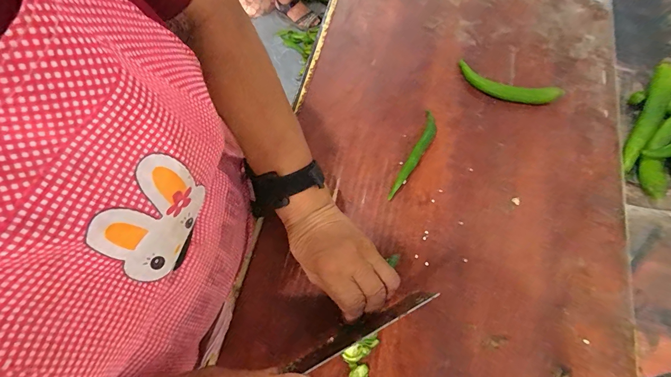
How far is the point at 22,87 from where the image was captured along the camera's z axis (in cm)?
11.6

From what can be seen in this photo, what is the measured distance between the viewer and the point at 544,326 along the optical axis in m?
0.334

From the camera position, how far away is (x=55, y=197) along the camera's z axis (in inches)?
5.29

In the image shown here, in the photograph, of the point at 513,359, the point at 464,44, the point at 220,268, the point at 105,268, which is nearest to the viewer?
the point at 105,268

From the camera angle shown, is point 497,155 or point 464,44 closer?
point 497,155

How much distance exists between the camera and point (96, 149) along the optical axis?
5.72 inches

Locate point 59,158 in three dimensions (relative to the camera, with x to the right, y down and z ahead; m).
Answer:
(-0.112, -0.012, 0.135)

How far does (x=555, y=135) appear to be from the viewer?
0.419m

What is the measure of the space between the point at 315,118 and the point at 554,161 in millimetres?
303

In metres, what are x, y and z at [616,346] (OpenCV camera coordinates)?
(0.276, 0.155, 0.326)

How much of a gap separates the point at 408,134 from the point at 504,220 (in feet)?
0.503

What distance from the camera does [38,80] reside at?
119 millimetres

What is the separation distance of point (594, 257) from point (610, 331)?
0.247 feet

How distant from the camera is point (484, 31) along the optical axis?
484 mm

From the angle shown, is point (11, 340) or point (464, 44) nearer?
point (11, 340)

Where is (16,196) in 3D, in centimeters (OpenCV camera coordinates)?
(-11.9, 0.3, 12.4)

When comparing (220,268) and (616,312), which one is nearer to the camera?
(220,268)

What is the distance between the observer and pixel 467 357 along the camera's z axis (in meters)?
0.329

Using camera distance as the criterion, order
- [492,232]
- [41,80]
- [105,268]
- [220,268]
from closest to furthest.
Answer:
1. [41,80]
2. [105,268]
3. [220,268]
4. [492,232]

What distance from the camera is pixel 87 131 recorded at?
14.0 centimetres

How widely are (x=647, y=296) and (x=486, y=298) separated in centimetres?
17.8

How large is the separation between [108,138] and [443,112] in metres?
0.387

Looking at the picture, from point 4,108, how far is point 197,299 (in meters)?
0.194
